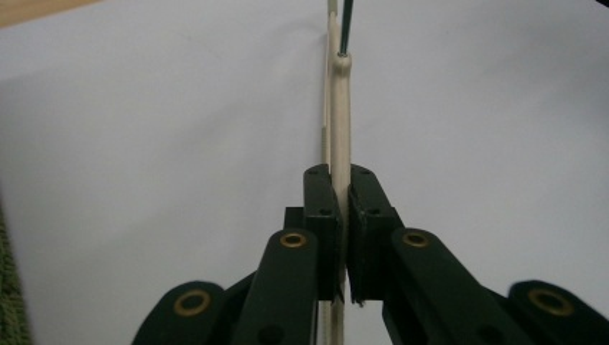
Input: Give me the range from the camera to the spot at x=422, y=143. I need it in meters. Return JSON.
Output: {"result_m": 0.256}
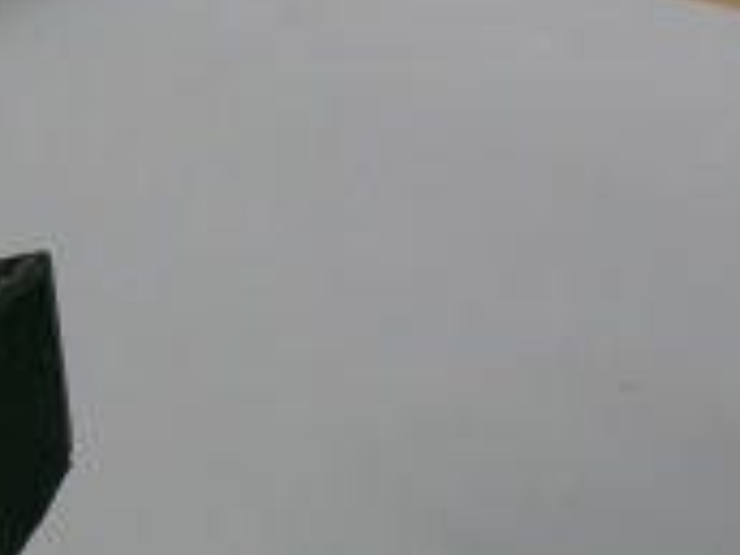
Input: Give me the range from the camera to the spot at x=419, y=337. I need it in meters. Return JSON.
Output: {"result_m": 0.275}
